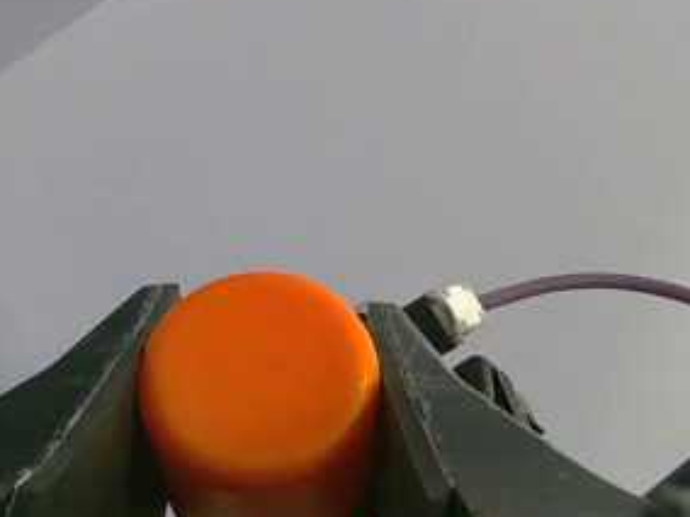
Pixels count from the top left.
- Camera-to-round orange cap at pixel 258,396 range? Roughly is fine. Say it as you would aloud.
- Eleven centimetres
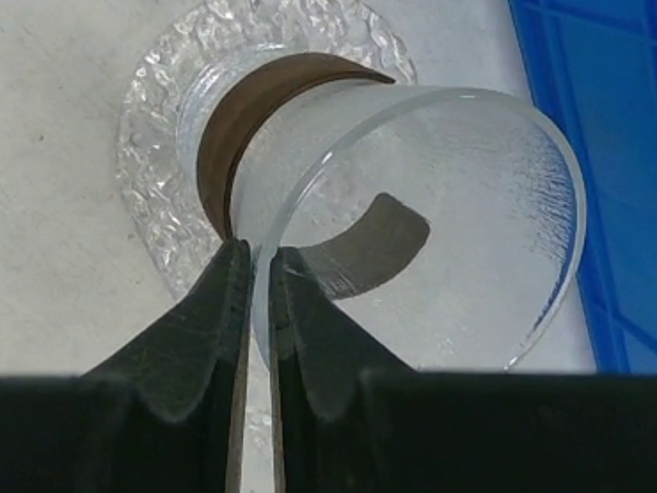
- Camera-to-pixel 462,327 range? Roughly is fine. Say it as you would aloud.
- Eighteen centimetres
